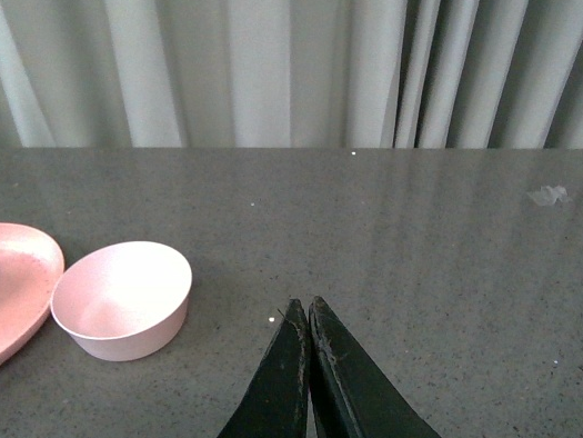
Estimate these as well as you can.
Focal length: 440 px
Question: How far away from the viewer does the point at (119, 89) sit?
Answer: about 26.5 inches

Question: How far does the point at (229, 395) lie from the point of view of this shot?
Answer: about 13.4 inches

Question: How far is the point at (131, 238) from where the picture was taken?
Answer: about 19.8 inches

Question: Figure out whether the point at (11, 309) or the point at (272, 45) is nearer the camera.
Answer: the point at (11, 309)

